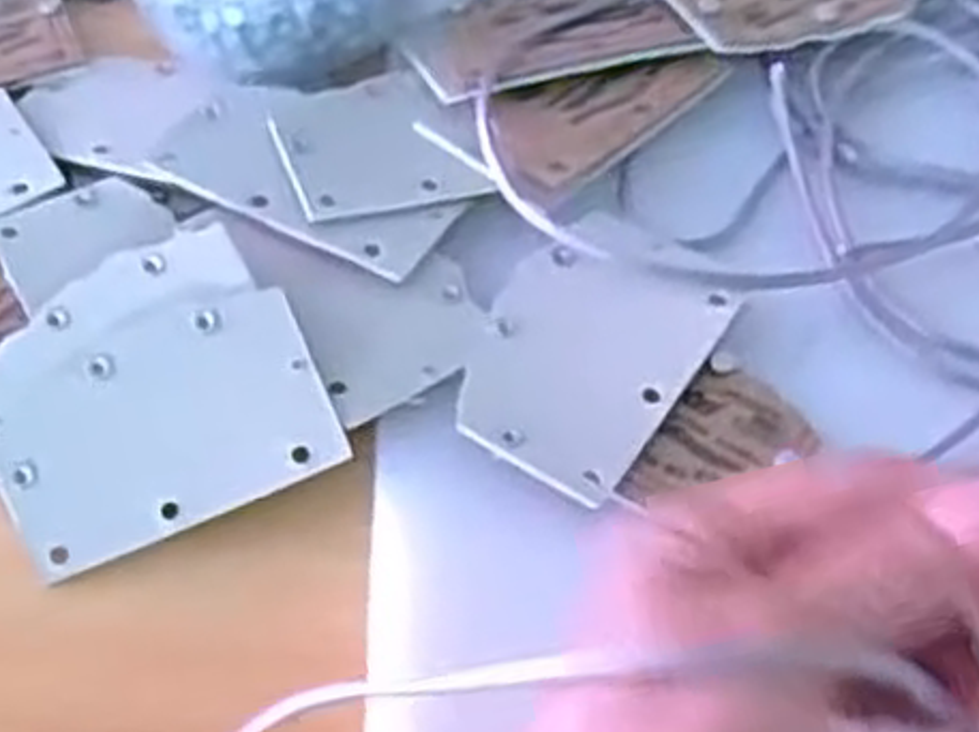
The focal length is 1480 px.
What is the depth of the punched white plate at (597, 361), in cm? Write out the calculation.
Edge pixels: (653, 274), (533, 479)
True size ≈ 6.2 cm
Apparent size = √((653 − 533)² + (479 − 274)²) = 238 px
Distance from the camera = focal length × true size ÷ apparent size = 1480 × 6.2 ÷ 238 = 38.6 cm
